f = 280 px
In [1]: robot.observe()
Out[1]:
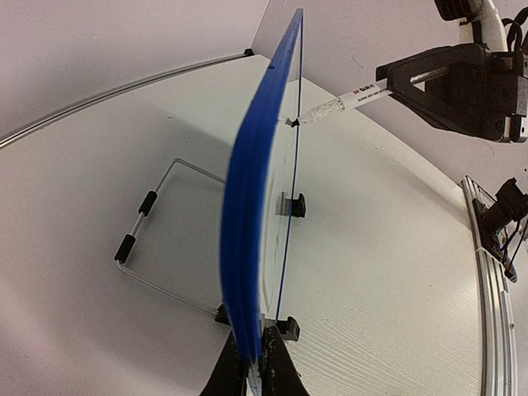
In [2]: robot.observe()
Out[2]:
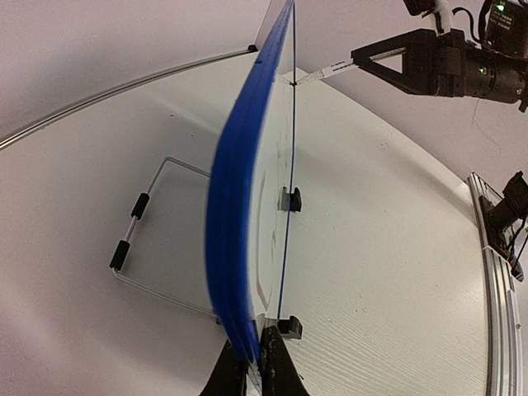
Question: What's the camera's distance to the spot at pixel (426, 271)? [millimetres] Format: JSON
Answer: {"answer_mm": 350}

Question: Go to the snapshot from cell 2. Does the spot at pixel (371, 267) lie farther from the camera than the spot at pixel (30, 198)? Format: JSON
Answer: {"answer": true}

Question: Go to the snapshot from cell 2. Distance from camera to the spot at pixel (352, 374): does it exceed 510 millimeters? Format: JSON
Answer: {"answer": false}

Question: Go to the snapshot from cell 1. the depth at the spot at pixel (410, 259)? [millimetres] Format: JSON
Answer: {"answer_mm": 367}

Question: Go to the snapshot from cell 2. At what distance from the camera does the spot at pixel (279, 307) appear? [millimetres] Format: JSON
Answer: {"answer_mm": 252}

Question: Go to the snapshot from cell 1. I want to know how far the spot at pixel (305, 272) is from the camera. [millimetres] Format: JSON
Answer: {"answer_mm": 294}

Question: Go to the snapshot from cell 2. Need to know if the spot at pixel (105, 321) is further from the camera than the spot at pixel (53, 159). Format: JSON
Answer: {"answer": false}

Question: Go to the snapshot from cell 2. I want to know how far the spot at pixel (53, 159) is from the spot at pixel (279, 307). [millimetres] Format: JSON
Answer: {"answer_mm": 310}

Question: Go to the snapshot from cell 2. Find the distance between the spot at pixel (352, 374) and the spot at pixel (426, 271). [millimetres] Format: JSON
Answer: {"answer_mm": 213}

